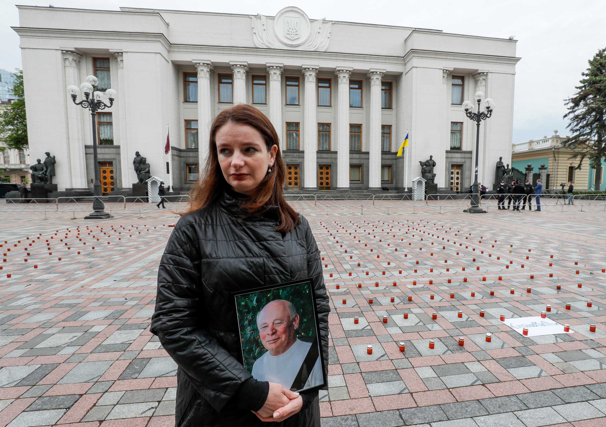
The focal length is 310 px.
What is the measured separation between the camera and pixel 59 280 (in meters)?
5.86

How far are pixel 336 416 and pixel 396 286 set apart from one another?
10.9ft

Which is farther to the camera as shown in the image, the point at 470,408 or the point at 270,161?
the point at 470,408

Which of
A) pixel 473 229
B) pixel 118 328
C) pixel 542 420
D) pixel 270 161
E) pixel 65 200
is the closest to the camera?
pixel 270 161

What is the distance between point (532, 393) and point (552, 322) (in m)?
1.83

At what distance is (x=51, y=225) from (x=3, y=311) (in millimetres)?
10477

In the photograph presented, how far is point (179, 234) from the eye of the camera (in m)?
1.36

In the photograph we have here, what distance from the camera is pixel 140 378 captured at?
3.01 m

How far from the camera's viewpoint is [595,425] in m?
2.41

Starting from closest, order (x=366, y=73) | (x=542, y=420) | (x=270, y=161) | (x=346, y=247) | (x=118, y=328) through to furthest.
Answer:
(x=270, y=161) → (x=542, y=420) → (x=118, y=328) → (x=346, y=247) → (x=366, y=73)

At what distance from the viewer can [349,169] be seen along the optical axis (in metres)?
33.3

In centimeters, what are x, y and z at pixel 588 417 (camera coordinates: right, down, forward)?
(228, 163, 248)

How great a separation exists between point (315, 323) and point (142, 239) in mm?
9935

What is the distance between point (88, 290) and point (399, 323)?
16.8 feet

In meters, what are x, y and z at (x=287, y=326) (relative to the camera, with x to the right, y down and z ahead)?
(-0.07, 0.48, 1.32)

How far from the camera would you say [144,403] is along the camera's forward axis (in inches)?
105

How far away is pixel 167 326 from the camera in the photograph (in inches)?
47.9

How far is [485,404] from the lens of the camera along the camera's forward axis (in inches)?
104

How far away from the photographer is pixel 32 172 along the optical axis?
2659 cm

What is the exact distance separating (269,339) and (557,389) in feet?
10.1

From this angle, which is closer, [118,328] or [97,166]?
[118,328]

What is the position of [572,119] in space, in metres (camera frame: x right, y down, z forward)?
(30.00, -10.55, 34.62)

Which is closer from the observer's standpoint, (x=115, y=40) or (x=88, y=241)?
(x=88, y=241)
